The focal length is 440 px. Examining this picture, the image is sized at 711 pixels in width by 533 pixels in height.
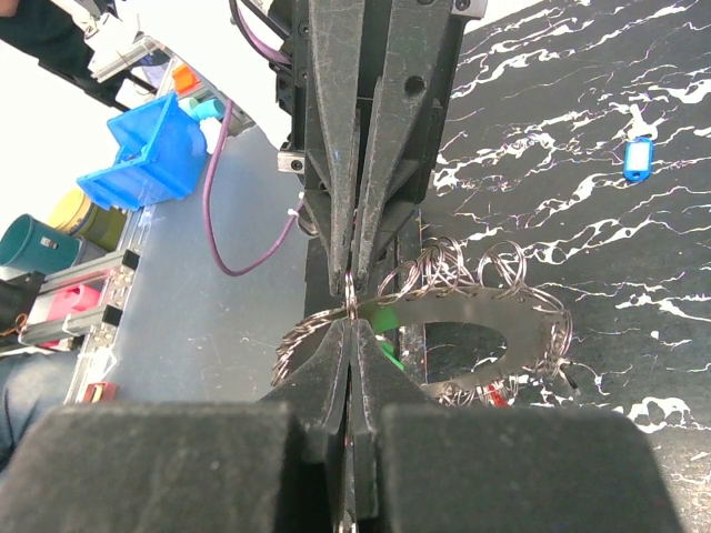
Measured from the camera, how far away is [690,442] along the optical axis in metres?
0.308

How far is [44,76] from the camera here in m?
2.132

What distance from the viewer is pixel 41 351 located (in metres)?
0.850

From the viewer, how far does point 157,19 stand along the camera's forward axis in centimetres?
37.7

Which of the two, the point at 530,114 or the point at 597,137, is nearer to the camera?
the point at 597,137

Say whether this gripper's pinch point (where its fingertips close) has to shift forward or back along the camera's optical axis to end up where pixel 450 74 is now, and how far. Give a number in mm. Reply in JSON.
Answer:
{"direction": "forward", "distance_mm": 37}

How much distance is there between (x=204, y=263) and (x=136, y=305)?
0.155 metres

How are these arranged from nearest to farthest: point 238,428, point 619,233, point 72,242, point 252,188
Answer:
point 238,428 < point 619,233 < point 252,188 < point 72,242

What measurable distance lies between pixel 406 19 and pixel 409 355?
0.347 m

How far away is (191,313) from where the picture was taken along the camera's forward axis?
64.3cm

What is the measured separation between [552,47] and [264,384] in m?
0.541

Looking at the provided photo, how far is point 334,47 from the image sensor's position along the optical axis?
16.1 cm

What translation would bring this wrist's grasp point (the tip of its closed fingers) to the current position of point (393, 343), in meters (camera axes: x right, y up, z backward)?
(0.042, -0.058, -0.319)

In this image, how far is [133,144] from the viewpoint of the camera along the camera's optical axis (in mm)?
886

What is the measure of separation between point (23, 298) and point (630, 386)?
101.2 centimetres

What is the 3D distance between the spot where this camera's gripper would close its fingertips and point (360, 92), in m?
0.093

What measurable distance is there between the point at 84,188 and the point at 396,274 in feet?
2.177

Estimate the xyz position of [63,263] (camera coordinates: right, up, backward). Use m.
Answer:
(-1.296, 0.032, -1.913)

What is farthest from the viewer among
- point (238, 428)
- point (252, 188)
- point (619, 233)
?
point (252, 188)

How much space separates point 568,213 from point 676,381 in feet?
0.579

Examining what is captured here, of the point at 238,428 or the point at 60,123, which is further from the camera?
the point at 60,123

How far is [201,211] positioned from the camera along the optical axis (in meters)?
0.754

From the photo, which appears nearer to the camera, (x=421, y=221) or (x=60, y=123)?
(x=421, y=221)

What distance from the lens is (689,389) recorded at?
1.054 feet

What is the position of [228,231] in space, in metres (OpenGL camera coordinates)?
(-0.202, 0.062, -0.689)

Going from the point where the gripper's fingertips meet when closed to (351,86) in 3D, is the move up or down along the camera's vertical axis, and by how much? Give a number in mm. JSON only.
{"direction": "up", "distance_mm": 89}

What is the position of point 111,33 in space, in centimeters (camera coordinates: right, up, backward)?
(-69.0, 67.0, -121.6)
